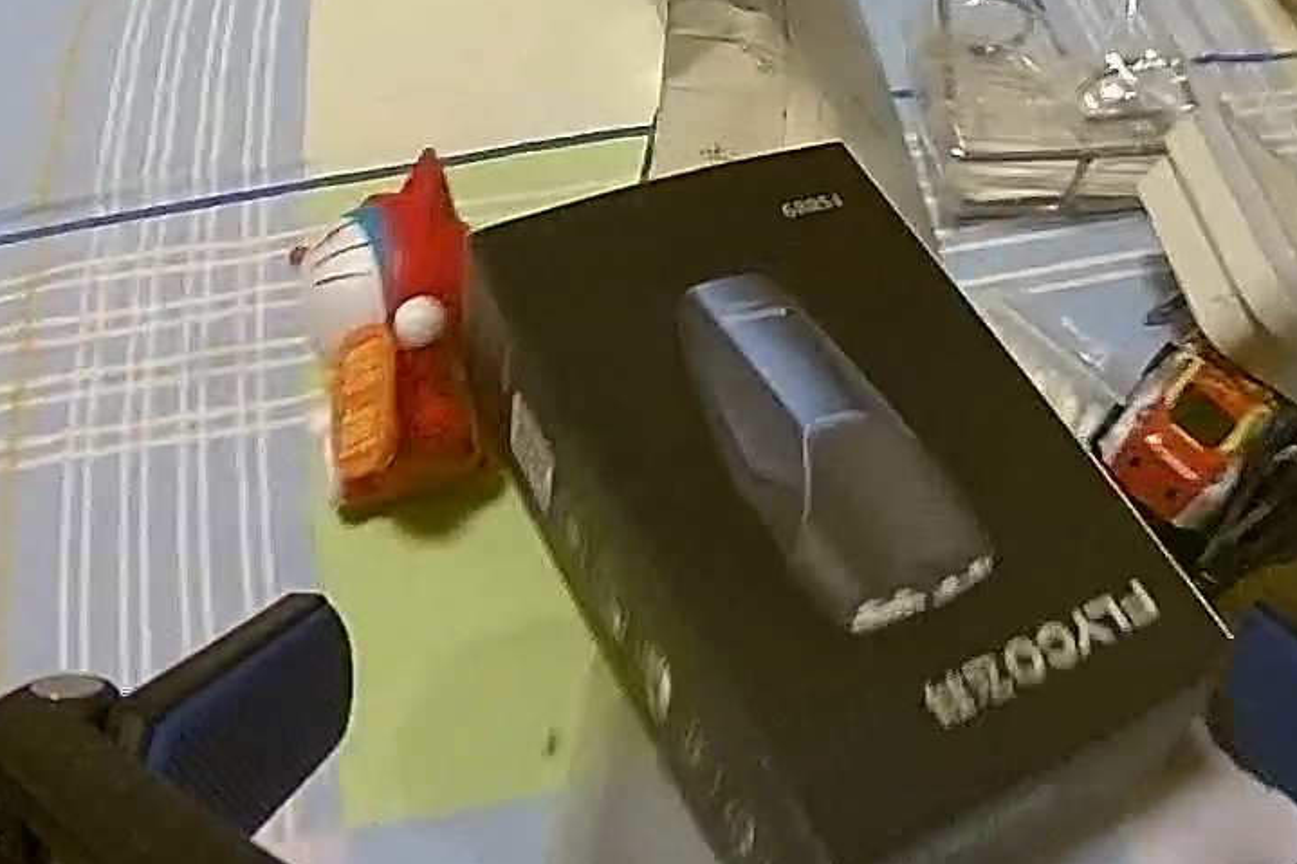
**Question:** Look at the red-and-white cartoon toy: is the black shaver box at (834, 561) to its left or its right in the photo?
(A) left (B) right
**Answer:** (B) right

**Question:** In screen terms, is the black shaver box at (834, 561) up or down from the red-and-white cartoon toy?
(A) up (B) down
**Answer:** (B) down

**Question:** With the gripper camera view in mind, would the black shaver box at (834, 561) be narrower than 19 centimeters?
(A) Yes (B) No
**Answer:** (A) Yes

